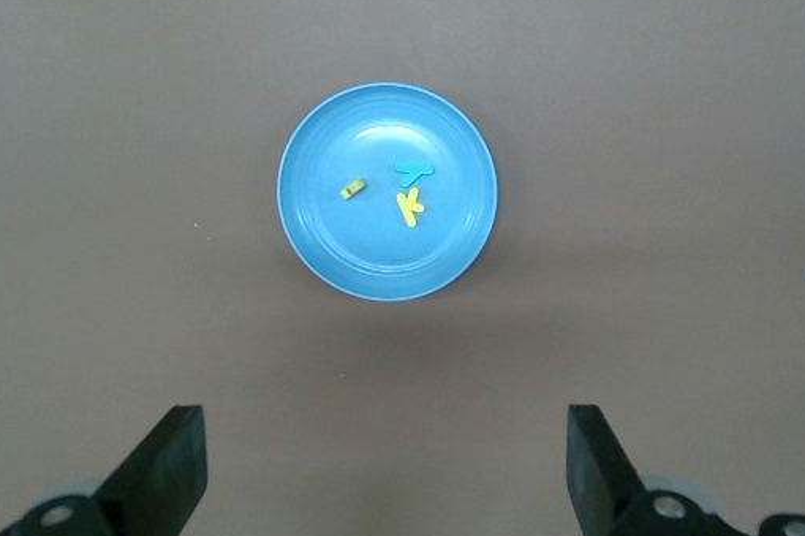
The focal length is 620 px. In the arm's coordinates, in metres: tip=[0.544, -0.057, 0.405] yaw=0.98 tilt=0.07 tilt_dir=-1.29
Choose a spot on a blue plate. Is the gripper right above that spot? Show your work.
Blue plate: pixel (375, 128)
Spot straight below the gripper: (437, 191)
Offset right in the image: about -0.055 m
Offset up in the image: about 0.058 m
Image right, in the arm's axes = (cos(yaw), sin(yaw)) = (cos(0.98), sin(0.98)) = (0.557, 0.830)
Image up, in the arm's axes = (-sin(yaw), cos(yaw)) = (-0.830, 0.557)
Move = offset right * image right + offset up * image up = -0.055 * (0.557, 0.830) + 0.058 * (-0.830, 0.557) = (-0.079, -0.013) m
Target = tip + move = (0.544, -0.057) + (-0.079, -0.013) = (0.465, -0.070) m
Distance to move = sqrt((-0.079)^2 + (-0.013)^2) = 0.080 m
Lined up (within 0.02 m)? 0.080 >= 0.02, so no
